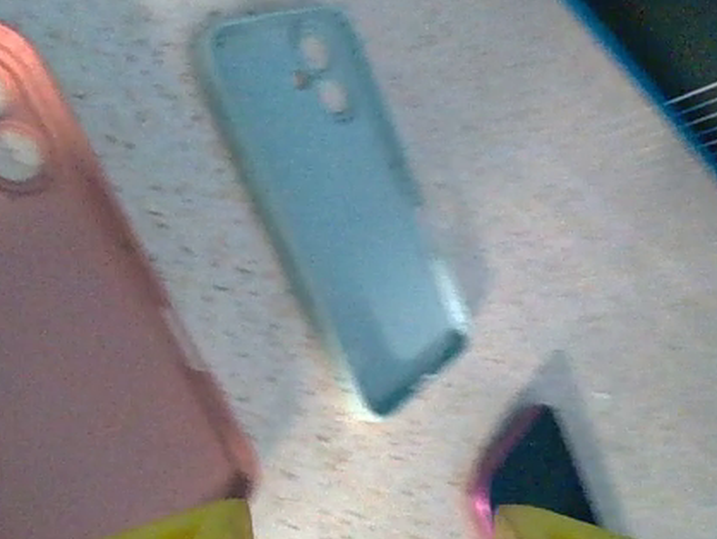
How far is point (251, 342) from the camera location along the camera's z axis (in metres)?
0.218

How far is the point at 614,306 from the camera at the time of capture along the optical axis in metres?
0.402

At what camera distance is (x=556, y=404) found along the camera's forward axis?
13.23 inches

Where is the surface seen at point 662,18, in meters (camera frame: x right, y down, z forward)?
(0.220, -0.181, 0.485)

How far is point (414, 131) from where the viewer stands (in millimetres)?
299

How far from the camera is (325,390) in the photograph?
235 mm

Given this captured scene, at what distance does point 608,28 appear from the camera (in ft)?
1.639

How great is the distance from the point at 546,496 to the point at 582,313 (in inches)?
4.58

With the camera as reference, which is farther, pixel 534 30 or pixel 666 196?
pixel 666 196

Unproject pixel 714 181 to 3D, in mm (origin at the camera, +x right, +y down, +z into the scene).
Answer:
(309, -76, 578)

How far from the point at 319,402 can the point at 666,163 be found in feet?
1.278

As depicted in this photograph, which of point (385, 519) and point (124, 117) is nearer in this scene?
point (124, 117)

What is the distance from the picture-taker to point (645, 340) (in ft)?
1.382

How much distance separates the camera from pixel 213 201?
0.219m

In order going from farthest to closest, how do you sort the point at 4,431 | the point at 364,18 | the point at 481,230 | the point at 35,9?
the point at 481,230
the point at 364,18
the point at 35,9
the point at 4,431

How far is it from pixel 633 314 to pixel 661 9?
0.226 metres

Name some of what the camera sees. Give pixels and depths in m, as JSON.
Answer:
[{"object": "pink case", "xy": [4, 297], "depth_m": 0.169}, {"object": "teal case", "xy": [330, 193], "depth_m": 0.252}]

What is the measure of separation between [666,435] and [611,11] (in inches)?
11.82
